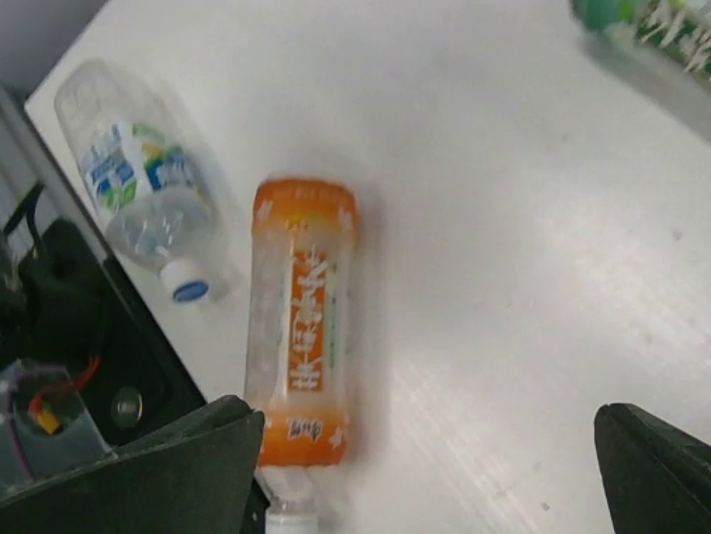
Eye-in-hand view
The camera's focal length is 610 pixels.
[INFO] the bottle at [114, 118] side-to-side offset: Left: 22.7 cm.
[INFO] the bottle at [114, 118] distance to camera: 42.9 cm.
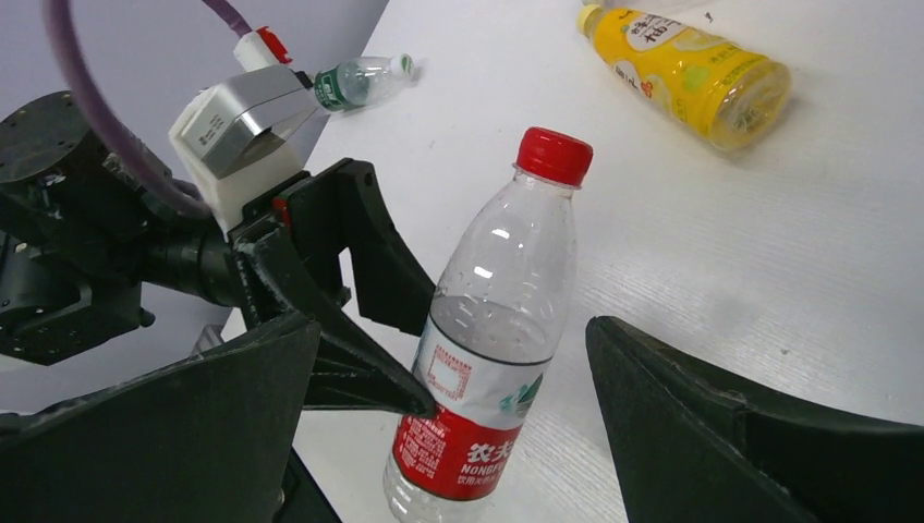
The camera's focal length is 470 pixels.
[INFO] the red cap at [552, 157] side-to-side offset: Right: 4.3 cm.
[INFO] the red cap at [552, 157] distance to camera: 20.4 cm.
